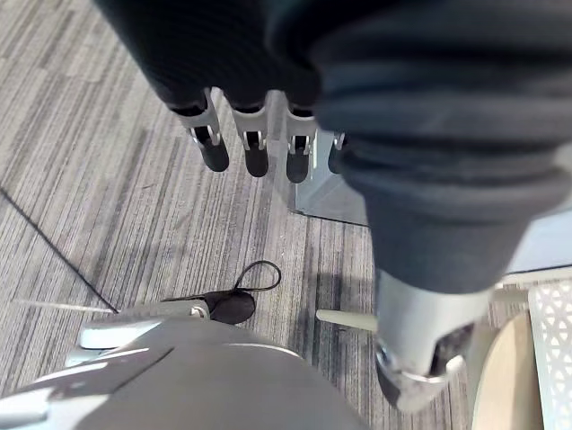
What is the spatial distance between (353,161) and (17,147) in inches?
29.17

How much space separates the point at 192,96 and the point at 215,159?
0.279 feet

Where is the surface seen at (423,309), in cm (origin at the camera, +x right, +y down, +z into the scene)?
(4.5, 3.1, 8.8)

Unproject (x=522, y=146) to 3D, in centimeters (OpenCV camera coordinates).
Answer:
(4.1, -1.2, 4.6)

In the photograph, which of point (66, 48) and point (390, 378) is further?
point (66, 48)

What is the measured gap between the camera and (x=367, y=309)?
657mm

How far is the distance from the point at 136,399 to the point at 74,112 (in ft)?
2.211

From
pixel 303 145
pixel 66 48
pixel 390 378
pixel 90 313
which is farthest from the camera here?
pixel 66 48

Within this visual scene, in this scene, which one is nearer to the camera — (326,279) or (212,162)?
(212,162)

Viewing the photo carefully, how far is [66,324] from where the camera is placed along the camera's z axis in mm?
489

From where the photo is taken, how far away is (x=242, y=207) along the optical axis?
0.640m

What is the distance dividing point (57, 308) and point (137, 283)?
0.429 ft

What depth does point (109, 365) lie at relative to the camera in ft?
0.560

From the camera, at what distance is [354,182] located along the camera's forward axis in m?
0.071

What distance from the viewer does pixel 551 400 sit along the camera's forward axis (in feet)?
0.685

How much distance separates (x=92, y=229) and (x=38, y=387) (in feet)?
1.507

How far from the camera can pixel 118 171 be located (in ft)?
1.930

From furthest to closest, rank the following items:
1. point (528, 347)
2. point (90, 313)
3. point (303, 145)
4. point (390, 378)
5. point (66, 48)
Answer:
point (66, 48) > point (90, 313) > point (528, 347) > point (303, 145) > point (390, 378)

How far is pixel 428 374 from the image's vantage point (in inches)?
4.20

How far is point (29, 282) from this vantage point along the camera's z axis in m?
0.492

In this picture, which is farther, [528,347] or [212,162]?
[528,347]

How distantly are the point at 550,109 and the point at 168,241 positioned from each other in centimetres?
60.9

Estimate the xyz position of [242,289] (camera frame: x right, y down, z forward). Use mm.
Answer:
(-96, 161, 586)
